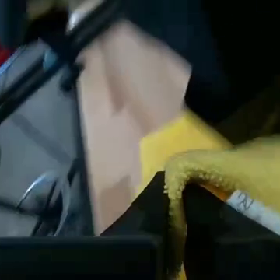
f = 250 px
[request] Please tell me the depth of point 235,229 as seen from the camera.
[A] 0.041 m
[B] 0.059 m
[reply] B
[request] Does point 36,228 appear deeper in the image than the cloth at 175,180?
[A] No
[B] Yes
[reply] B
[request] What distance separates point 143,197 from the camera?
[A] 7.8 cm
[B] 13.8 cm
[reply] A
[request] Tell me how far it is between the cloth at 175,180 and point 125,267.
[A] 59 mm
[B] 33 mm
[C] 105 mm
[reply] A
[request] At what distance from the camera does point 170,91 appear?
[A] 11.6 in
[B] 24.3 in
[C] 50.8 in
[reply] A
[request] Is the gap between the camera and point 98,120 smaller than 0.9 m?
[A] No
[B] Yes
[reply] B
